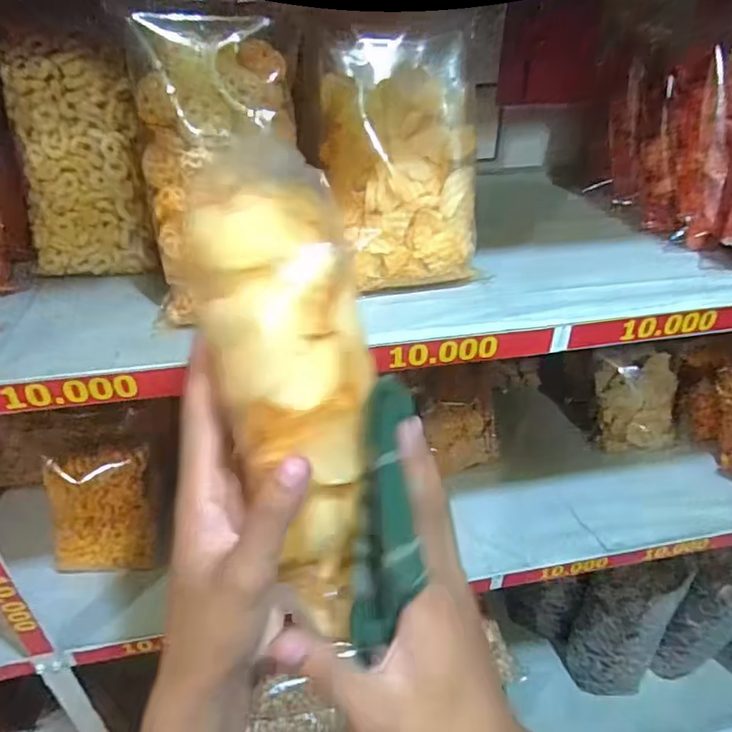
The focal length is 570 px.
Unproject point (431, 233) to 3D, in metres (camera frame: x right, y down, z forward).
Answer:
(0.058, -0.117, 0.506)

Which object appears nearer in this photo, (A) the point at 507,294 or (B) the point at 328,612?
(B) the point at 328,612

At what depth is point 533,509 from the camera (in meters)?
0.778

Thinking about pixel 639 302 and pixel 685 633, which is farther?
pixel 685 633

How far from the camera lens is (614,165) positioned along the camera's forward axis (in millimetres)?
706

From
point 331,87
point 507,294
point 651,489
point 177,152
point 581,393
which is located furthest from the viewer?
point 581,393

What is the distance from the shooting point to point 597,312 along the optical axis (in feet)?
1.659

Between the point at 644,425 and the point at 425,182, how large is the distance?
57.5cm

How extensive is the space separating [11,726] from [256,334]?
105.7 cm

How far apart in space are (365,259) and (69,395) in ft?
0.859

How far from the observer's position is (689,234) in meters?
0.616

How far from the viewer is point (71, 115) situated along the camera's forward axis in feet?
1.612

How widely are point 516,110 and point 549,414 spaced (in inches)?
17.54

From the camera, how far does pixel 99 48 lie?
1.691 feet

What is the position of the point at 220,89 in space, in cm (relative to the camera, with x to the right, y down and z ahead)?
(-10.7, -20.4, 42.0)

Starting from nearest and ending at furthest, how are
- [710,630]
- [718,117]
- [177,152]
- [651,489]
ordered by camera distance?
[177,152] < [718,117] < [651,489] < [710,630]

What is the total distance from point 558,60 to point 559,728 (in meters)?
1.213

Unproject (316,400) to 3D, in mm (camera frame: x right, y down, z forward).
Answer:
(-24, 16, 272)

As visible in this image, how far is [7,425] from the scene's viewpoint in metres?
0.743

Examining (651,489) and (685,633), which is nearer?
(651,489)

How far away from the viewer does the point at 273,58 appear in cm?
43.4

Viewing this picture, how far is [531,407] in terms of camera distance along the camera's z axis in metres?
0.885

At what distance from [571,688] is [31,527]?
1.102m
